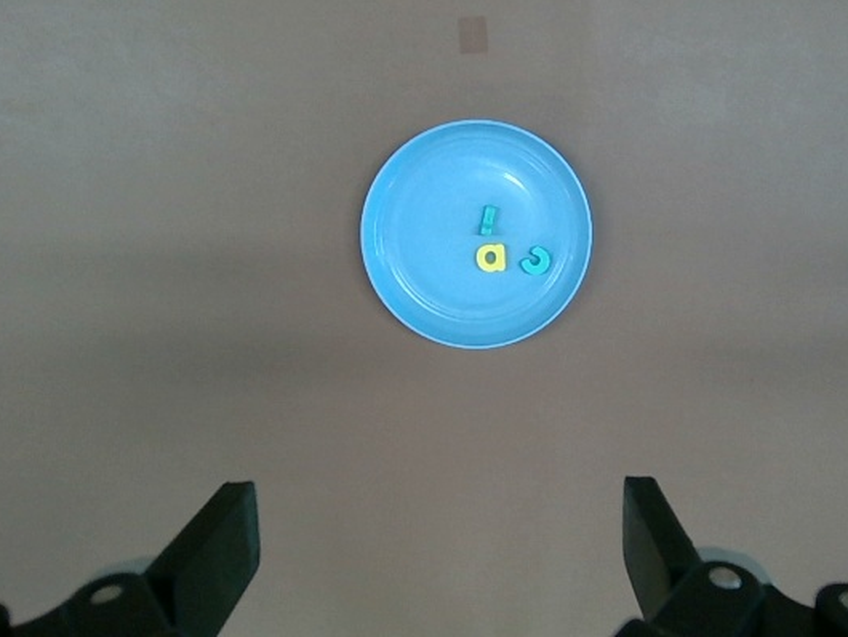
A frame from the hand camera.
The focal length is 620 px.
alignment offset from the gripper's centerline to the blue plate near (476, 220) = right by 0.3 centimeters and up by 6.3 centimeters
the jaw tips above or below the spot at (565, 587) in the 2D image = above
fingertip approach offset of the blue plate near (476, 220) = 39.6 centimeters
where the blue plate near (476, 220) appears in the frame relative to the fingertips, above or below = above
